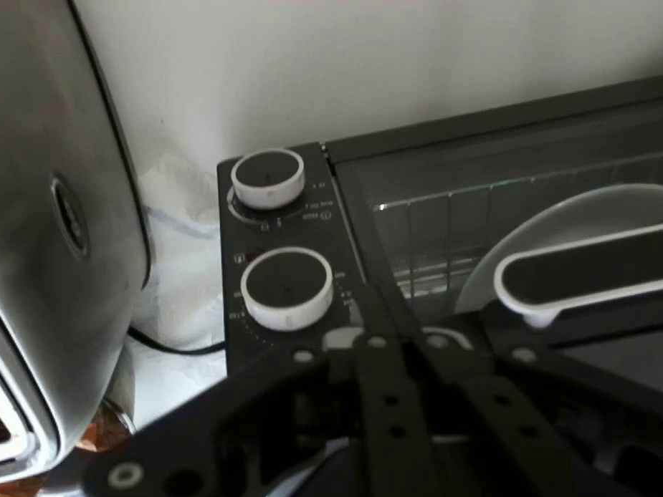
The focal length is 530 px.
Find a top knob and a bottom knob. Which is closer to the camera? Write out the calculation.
Top knob: pixel (268, 172), depth ≈ 29.8 cm
Bottom knob: pixel (287, 278), depth ≈ 23.8 cm
Comparison: 23.8 < 29.8
Closer to the camera: bottom knob
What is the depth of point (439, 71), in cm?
34.7
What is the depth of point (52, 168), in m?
0.240
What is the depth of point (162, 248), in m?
0.390
